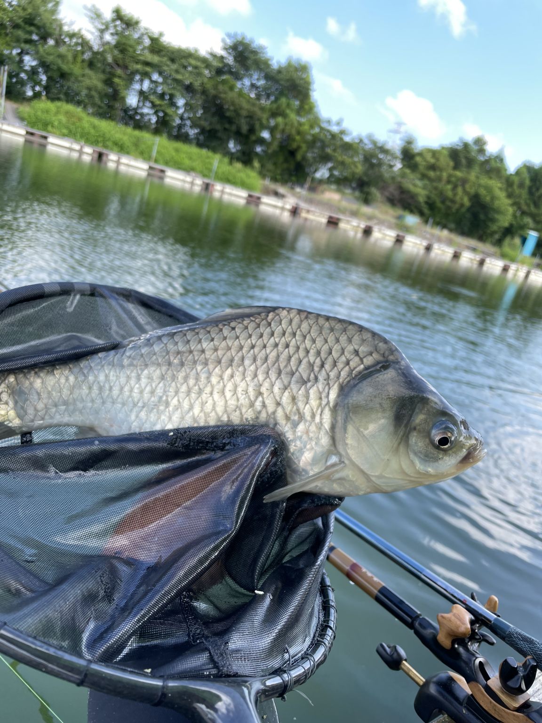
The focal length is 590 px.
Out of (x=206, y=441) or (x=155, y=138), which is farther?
(x=155, y=138)

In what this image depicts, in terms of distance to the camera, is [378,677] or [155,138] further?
[155,138]

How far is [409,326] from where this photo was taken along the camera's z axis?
1280 cm

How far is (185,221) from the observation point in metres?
20.4

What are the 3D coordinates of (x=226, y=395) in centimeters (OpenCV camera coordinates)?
(-15, 11, 191)

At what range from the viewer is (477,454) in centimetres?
186

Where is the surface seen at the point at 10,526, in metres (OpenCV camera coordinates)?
(-0.70, 0.44, 1.58)

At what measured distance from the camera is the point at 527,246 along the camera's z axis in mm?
65250

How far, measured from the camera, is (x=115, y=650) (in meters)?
1.29

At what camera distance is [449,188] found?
6272cm

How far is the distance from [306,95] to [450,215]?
20588mm

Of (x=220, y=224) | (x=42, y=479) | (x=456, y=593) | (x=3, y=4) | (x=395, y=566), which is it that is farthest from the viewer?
(x=3, y=4)

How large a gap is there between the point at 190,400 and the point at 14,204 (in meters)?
13.3

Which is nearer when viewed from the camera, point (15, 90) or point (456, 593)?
point (456, 593)

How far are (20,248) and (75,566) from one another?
30.8ft

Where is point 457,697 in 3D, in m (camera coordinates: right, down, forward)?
(0.60, 1.08, 1.88)

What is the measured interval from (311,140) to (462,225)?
24335 mm

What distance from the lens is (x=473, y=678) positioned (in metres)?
1.93

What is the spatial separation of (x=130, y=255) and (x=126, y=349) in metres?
10.7

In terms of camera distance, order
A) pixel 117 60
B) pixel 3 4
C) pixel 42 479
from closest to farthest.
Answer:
pixel 42 479 < pixel 3 4 < pixel 117 60

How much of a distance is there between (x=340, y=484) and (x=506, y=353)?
12.1 metres

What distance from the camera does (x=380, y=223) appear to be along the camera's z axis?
169 ft

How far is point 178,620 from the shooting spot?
150 centimetres
